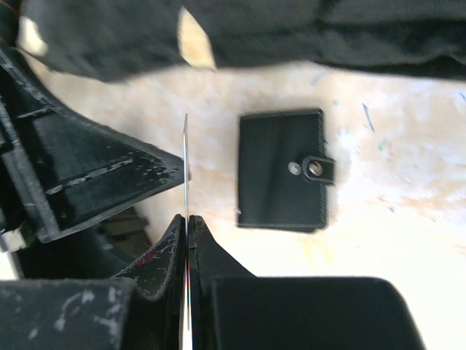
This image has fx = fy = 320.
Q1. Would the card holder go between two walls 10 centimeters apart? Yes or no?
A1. Yes

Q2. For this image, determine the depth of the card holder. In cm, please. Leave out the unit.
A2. 27.6

